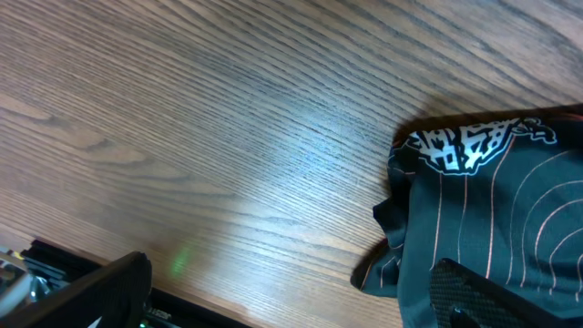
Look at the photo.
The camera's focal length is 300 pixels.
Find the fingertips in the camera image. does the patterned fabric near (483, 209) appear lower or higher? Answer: higher
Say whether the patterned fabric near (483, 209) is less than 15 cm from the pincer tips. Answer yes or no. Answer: yes
